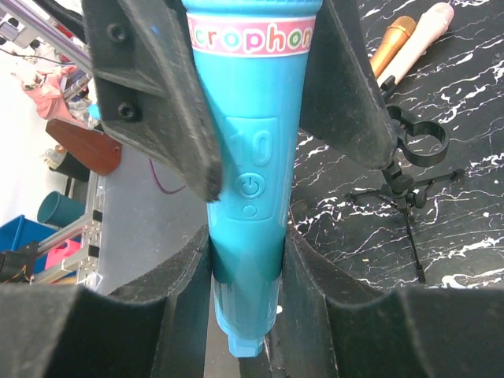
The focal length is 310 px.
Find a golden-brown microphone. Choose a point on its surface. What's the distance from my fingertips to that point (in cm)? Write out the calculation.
Where the fingertips would meet: pixel (249, 233), depth ≈ 14.9 cm
Golden-brown microphone: pixel (398, 33), depth ≈ 54.4 cm
Forward = object depth − fingertip depth = 54.4 − 14.9 = 39.5 cm
Right of the fingertips ≈ 26.1 cm
Down from the fingertips ≈ -30.2 cm
Straight-line distance = √(forward² + right² + down²) = √(39.5² + 26.1² + (-30.2)²) = 56.2 cm
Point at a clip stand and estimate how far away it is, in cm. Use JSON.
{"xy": [399, 192], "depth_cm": 33.9}
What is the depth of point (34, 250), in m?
0.97
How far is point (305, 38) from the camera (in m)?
0.08
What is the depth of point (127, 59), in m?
0.12
